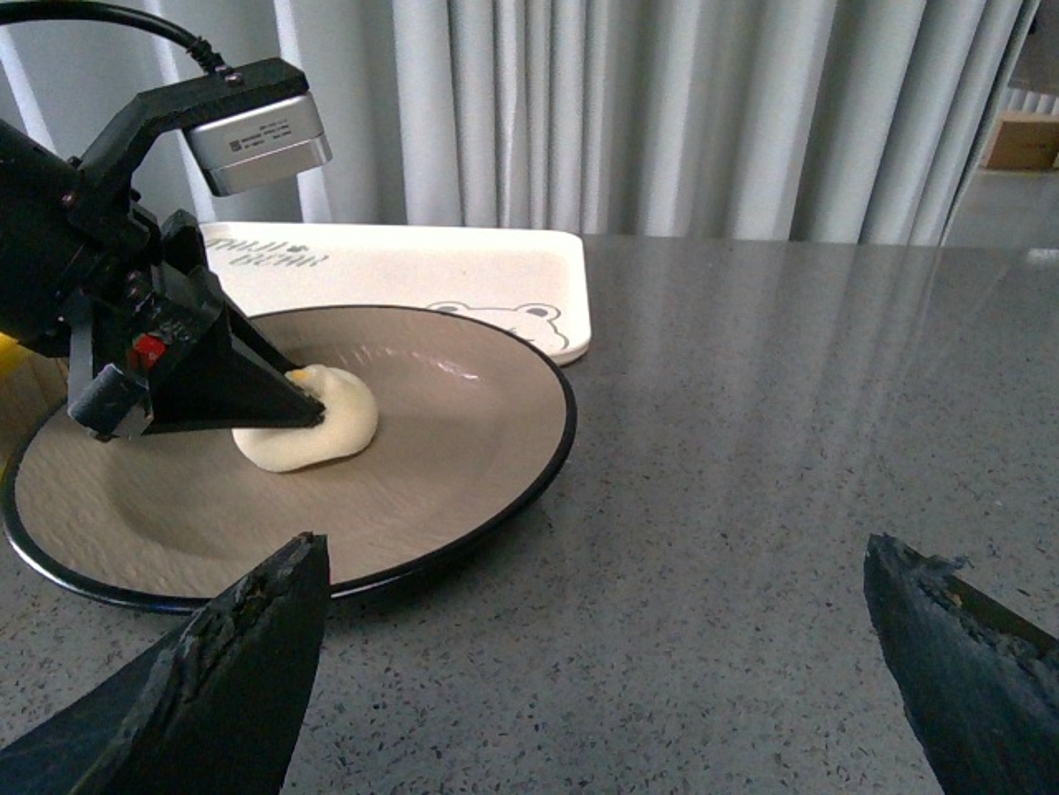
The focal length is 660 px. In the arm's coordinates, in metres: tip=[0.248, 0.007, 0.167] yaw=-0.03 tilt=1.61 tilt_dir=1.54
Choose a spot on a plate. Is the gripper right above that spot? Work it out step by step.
Plate: at (465, 456)
Going straight down, the gripper lands: below the picture
Error right in the picture ≈ -0.039 m
Error up in the picture ≈ 0.176 m
Picture right, in the arm's axes = (cos(yaw), sin(yaw)) = (cos(-0.03), sin(-0.03)) = (1.000, -0.030)
Picture up, in the arm's axes = (-sin(yaw), cos(yaw)) = (0.030, 1.000)
Move = error right * picture right + error up * picture up = -0.039 * (1.000, -0.030) + 0.176 * (0.030, 1.000) = (-0.034, 0.177) m
New position = tip + move = (0.248, 0.007) + (-0.034, 0.177) = (0.214, 0.184) m
Distance to move = sqrt((-0.034)^2 + 0.177^2) = 0.180 m
Lined up (within 0.02 m)? 0.180 >= 0.02, so no
